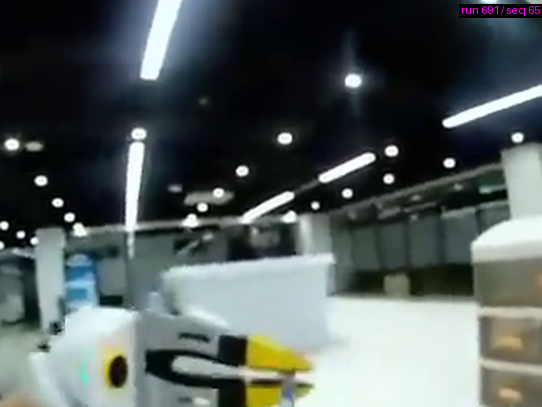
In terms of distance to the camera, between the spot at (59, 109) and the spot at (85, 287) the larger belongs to the spot at (85, 287).
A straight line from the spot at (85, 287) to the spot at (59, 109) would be 3.83 metres long.
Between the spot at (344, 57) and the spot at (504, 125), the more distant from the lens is the spot at (504, 125).
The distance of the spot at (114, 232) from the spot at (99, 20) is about 4.34 metres.
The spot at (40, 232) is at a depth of 5.84 metres.
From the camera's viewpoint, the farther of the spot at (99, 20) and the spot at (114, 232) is the spot at (114, 232).
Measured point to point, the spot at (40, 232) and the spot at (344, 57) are 6.10 metres apart.
